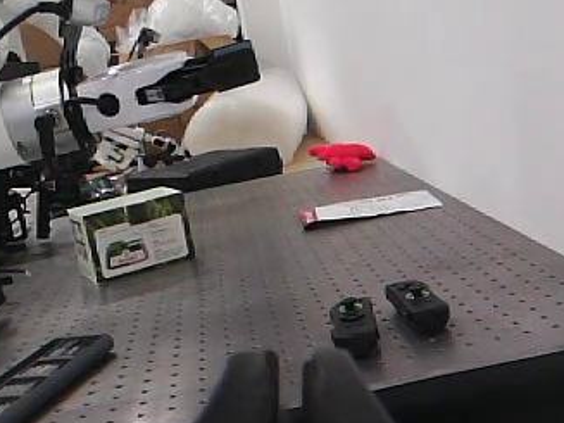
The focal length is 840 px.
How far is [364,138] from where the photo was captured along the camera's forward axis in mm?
1974

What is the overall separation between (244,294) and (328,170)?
0.87 meters

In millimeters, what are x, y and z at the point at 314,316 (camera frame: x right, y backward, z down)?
(34, -881, 109)

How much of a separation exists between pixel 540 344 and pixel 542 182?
11.20 inches

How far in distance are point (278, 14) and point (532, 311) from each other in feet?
6.68

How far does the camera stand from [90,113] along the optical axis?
81.0 centimetres

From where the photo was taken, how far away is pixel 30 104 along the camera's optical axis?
0.81 metres

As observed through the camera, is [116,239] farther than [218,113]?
No

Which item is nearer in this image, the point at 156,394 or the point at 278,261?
the point at 156,394

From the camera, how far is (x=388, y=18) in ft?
4.81

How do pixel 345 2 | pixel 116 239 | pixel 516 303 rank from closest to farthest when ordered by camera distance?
pixel 516 303
pixel 116 239
pixel 345 2

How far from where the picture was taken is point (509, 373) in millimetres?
676

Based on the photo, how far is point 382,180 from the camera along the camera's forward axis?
159.9 cm

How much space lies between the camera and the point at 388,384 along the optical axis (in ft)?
2.21

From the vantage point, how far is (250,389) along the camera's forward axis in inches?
4.04

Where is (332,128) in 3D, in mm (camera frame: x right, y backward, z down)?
(146, -2450, -241)

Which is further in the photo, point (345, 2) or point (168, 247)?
point (345, 2)

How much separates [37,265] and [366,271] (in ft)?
2.06

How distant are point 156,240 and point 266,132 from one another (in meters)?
1.55

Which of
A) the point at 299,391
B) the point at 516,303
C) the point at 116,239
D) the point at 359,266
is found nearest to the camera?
the point at 299,391

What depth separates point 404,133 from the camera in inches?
61.76

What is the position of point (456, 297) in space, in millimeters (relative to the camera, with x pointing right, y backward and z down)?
(174, -848, 86)

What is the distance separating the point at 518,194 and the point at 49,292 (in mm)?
643
